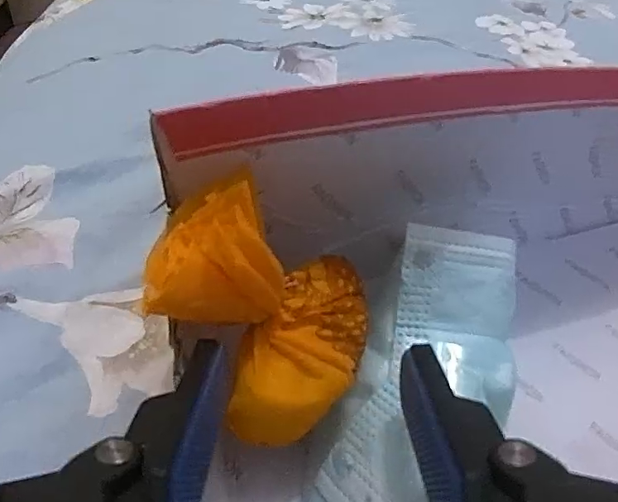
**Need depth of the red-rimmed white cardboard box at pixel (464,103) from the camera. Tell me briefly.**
Approximately 5.4 inches.

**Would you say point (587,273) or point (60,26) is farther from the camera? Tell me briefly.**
The farther one is point (60,26).

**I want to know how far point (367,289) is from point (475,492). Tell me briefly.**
Just about 4.3 inches.

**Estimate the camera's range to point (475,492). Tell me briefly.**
It's 2.8 inches away.

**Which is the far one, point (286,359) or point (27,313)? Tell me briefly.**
point (27,313)

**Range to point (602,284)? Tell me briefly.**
7.5 inches from the camera.

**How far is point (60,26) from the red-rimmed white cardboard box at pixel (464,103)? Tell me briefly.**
~15.9 inches

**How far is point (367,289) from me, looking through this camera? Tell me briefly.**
Roughly 6.9 inches from the viewpoint.

